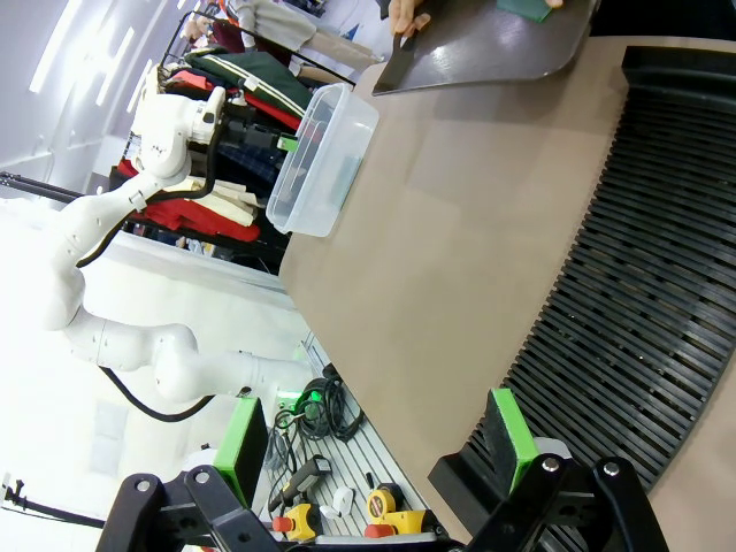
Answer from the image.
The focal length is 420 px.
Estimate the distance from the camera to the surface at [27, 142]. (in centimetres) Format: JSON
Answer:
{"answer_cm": 241.7}
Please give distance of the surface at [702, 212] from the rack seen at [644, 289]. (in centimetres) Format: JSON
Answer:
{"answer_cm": 8.1}
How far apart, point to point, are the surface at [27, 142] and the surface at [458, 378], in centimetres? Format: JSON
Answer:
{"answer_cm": 370.8}
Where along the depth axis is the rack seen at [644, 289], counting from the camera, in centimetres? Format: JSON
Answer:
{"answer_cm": 28.2}
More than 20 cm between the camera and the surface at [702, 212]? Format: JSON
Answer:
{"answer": true}
